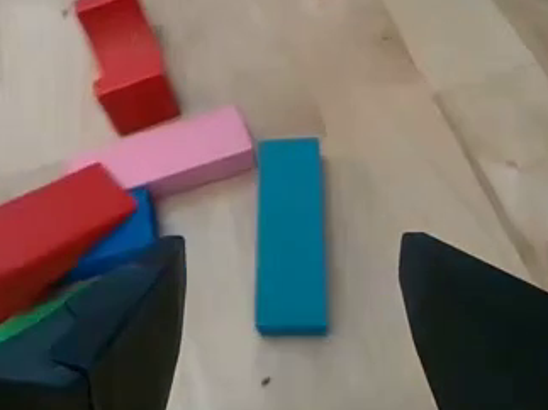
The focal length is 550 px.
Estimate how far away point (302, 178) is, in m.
0.205
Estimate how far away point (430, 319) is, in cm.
9.3
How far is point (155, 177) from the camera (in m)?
0.213
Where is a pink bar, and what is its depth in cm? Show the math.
Position in the image: (185, 155)
Opposite edges: (152, 129), (172, 194)
Apparent span = √((172 − 152)² + (194 − 129)²) = 68 px
Real span ≈ 2.8 cm
Depth = focal length × real span / apparent span = 550 × 2.8 / 68 = 22.6 cm
